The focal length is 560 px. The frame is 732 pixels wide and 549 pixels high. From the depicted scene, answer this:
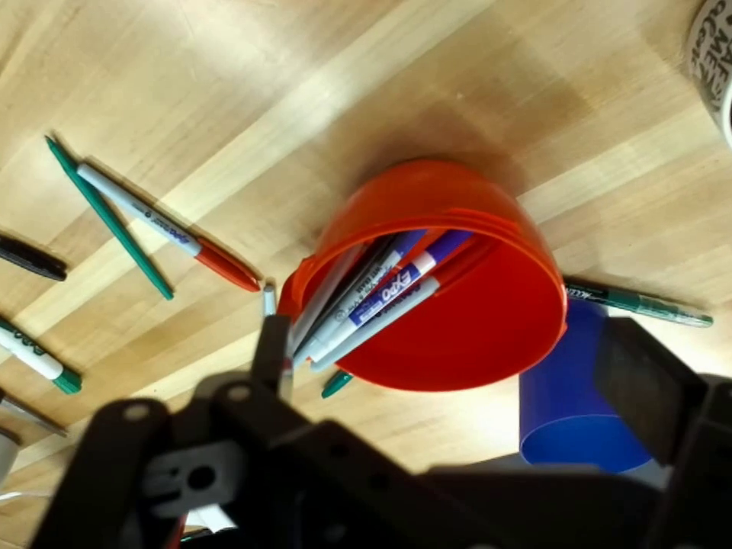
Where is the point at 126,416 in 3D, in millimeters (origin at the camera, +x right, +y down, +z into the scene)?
(-44, 26, 101)

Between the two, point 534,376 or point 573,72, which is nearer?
point 573,72

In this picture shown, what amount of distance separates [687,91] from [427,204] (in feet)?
0.475

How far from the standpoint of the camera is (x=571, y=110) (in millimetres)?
292

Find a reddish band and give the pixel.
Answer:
(287, 360)

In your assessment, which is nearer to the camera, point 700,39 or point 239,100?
point 700,39

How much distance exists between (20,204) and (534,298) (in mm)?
334

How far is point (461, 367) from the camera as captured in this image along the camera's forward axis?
31.5 centimetres

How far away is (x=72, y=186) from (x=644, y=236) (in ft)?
1.188

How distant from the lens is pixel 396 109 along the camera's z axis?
0.298 m

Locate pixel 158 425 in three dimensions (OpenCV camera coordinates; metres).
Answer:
(-0.038, 0.028, 0.100)

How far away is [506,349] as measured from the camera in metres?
0.301

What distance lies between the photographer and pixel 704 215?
1.097 feet

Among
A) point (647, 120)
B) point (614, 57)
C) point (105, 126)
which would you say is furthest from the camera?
point (105, 126)

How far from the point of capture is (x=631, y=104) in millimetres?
286

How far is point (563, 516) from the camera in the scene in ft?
0.281

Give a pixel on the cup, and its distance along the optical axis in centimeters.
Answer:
(443, 191), 26.1 centimeters

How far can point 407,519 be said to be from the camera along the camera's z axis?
74 millimetres

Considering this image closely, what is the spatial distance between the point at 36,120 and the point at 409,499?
336 millimetres
